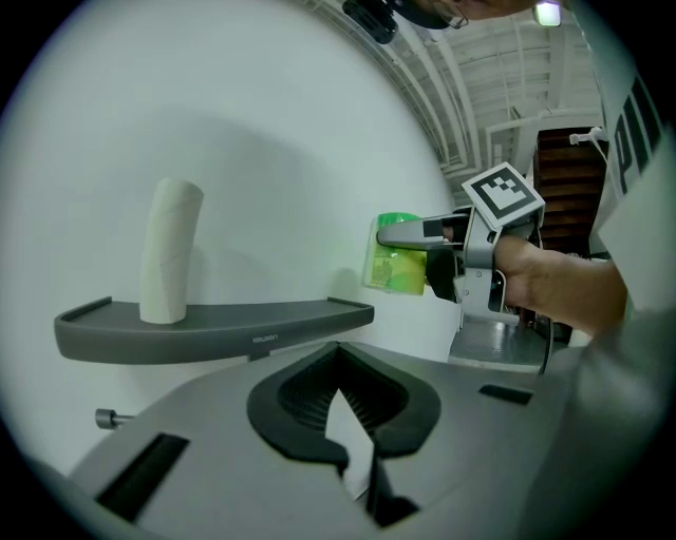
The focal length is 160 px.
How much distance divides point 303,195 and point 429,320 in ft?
2.511

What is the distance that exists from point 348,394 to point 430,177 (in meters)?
1.285

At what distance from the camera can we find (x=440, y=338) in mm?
920

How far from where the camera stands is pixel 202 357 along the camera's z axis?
0.070 metres

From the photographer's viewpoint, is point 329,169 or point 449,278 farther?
point 329,169

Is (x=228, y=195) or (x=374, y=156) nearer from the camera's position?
(x=228, y=195)

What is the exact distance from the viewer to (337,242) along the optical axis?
28.6cm

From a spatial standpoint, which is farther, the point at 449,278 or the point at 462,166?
the point at 462,166

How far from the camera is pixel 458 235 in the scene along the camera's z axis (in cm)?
14.0

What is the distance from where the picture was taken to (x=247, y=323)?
9.9 cm

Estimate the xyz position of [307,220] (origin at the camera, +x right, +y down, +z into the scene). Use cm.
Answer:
(-4.7, -7.5, 24.3)

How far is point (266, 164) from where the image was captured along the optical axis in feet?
0.631

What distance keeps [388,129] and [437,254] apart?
61.9 centimetres

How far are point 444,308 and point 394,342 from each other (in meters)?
0.764

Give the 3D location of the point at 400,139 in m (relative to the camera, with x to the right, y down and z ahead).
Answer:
(0.293, -0.597, 0.590)

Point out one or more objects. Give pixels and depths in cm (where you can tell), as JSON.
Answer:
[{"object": "small metal pin", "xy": [107, 418]}, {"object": "tube", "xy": [169, 252]}, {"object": "shelf", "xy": [212, 316], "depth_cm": 10.3}]

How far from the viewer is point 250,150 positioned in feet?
0.572

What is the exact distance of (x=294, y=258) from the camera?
0.225 metres
